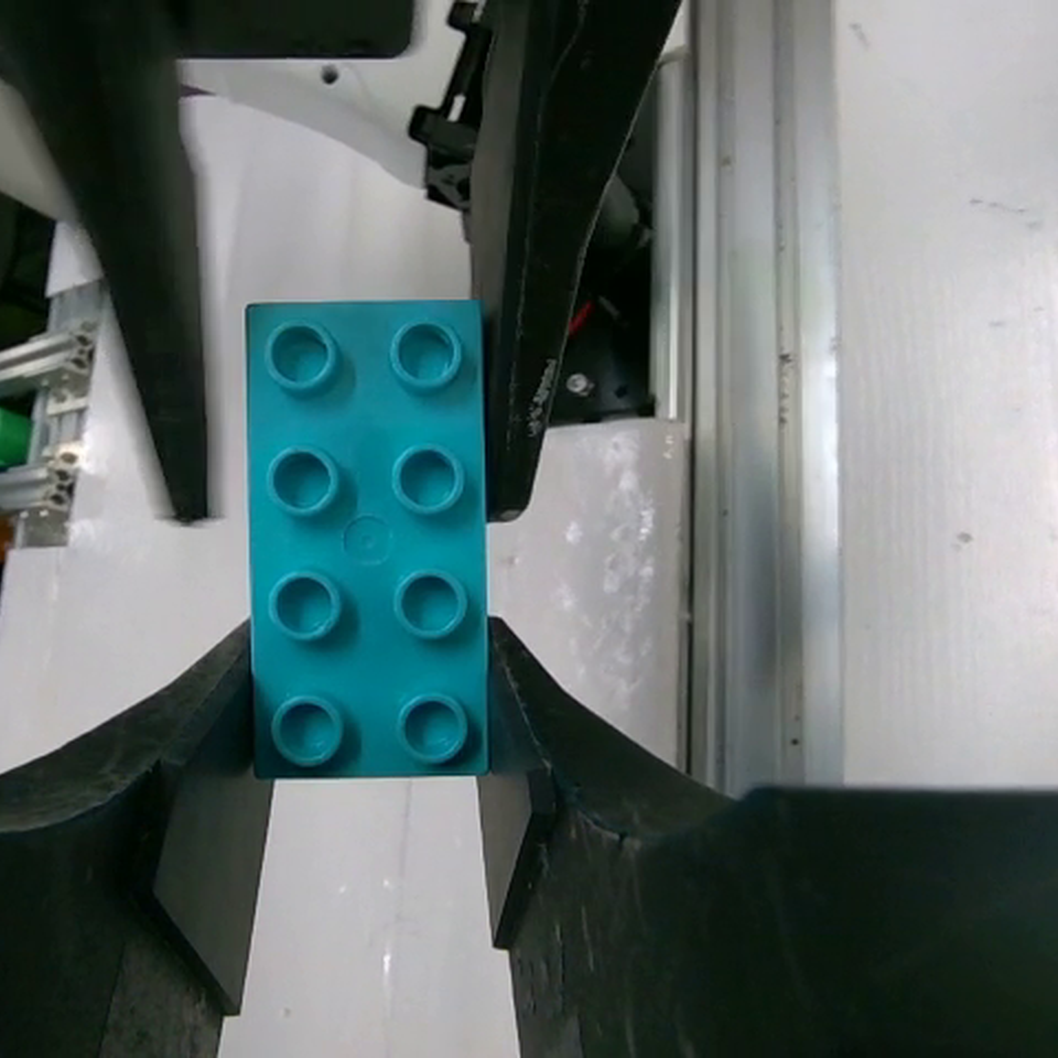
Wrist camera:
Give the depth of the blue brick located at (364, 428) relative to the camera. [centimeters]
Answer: ~11.2 centimeters.
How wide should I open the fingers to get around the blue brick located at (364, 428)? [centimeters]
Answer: ~3.0 centimeters.
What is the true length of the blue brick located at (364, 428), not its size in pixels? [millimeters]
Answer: ~61 millimeters.
